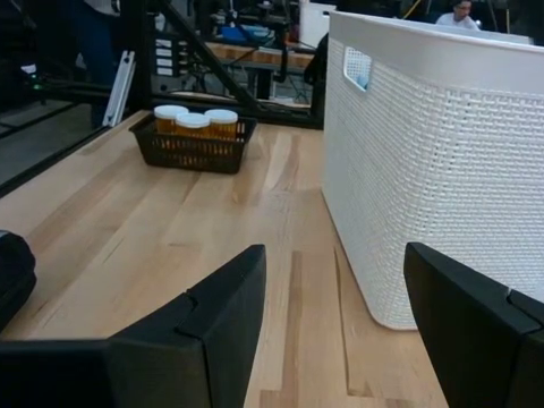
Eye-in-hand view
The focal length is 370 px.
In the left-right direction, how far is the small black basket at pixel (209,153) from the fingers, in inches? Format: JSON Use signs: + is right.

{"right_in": -5.6}

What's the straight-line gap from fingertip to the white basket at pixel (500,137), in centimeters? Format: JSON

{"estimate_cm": 14.8}

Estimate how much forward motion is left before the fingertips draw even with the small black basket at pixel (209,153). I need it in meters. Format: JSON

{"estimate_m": 0.382}

